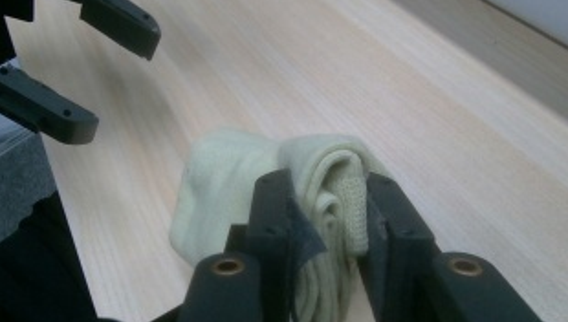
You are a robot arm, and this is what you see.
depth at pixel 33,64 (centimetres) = 28.5
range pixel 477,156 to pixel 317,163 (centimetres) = 10.7
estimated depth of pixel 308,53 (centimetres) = 22.8
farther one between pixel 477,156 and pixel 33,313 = pixel 33,313
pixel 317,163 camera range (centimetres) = 9.6
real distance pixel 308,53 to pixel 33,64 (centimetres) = 20.1
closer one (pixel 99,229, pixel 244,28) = pixel 99,229
